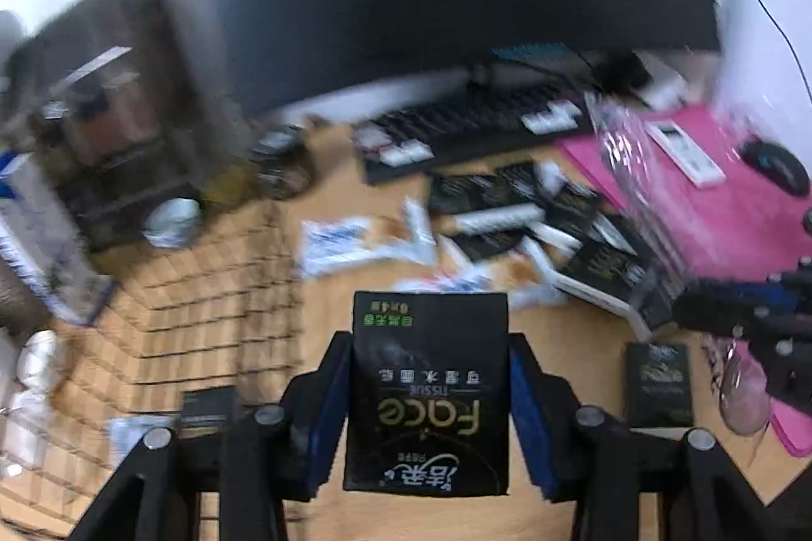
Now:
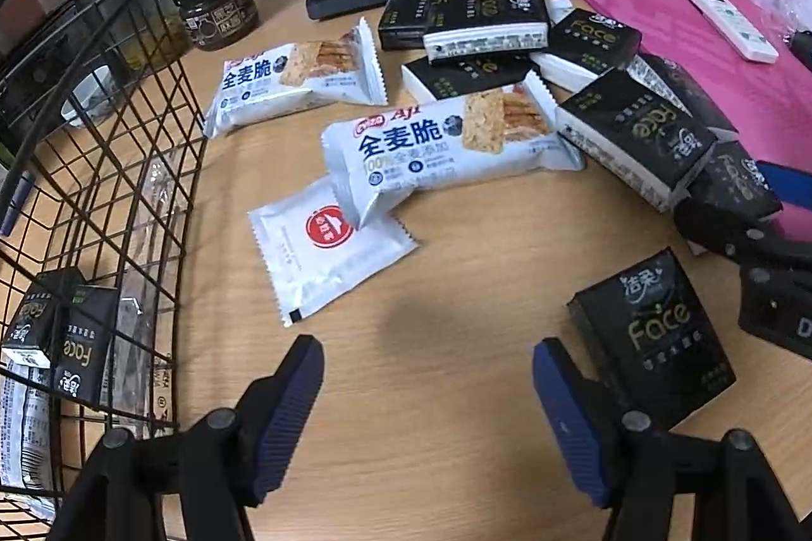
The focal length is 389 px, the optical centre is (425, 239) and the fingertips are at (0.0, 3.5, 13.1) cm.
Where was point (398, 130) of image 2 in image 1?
[446, 286]
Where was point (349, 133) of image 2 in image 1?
[416, 289]
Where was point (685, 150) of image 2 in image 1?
[636, 279]
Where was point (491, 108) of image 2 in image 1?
[504, 269]
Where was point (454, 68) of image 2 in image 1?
[480, 240]
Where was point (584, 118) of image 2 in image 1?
[563, 273]
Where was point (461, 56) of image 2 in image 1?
[484, 233]
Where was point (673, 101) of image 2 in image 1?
[626, 249]
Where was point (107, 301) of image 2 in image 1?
[221, 398]
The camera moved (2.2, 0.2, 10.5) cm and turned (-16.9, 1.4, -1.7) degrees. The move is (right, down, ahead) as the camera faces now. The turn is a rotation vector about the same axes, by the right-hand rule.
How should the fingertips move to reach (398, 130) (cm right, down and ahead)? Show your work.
In image 1: (446, 286)
Lens distortion: too large to triangulate
Depth by eye ≈ 16.2 cm
Right of the camera ≈ -1.2 cm
Down from the camera ≈ -4.7 cm
From the fingertips = (right, down, depth) - fingertips = (-1.2, -4.7, 16.2) - (0.0, 3.5, 13.1) = (-1.2, -8.2, 3.1) cm
Between the fingers? no
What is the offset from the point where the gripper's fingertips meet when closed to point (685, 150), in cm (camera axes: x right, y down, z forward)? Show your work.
In image 1: (636, 279)
Lens distortion: too large to triangulate
Depth by eye ≈ 13.2 cm
Right of the camera ≈ 10.8 cm
Down from the camera ≈ -3.7 cm
From the fingertips = (right, down, depth) - fingertips = (10.8, -3.7, 13.2) - (0.0, 3.5, 13.1) = (10.8, -7.2, 0.1) cm
Between the fingers? no
